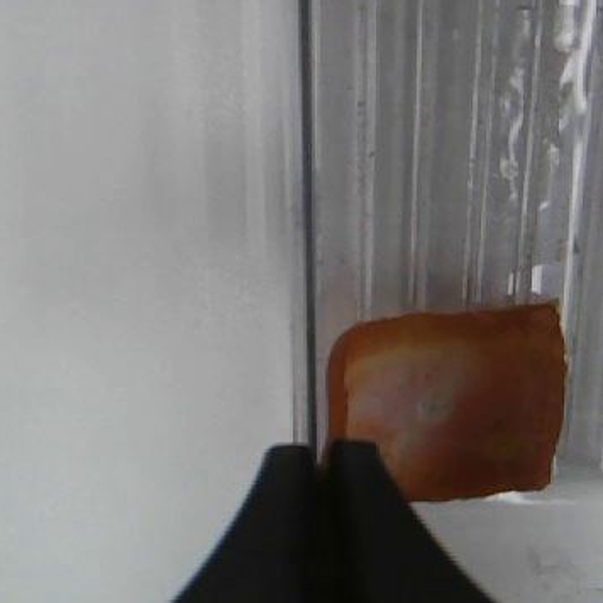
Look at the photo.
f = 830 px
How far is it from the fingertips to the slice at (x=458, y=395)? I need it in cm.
Something like 6.6 cm.
